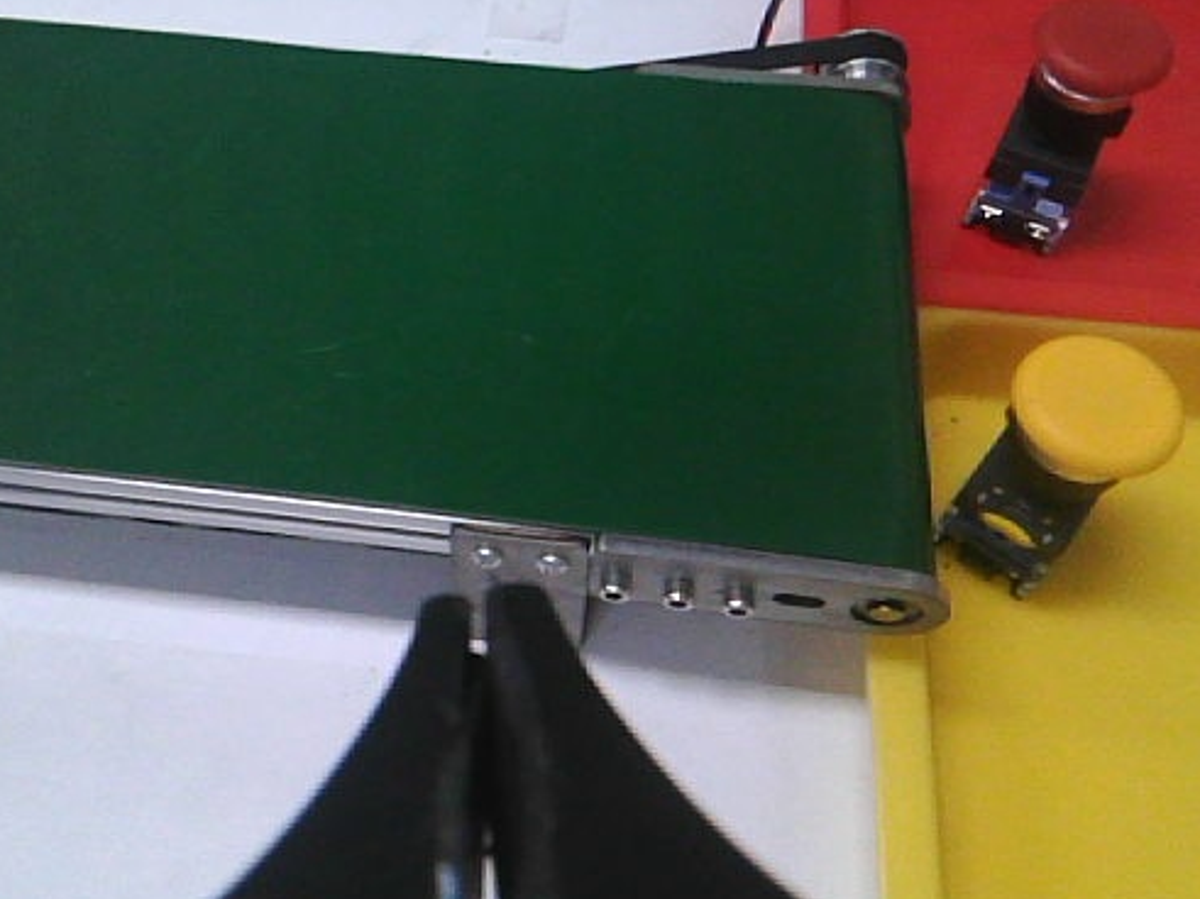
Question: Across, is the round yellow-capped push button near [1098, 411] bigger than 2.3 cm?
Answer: Yes.

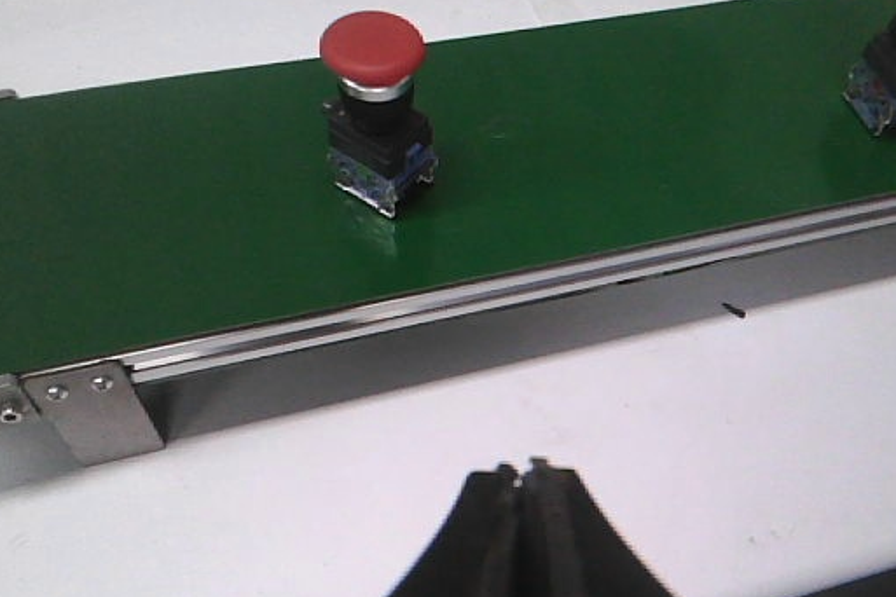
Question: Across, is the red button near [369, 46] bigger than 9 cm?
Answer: No.

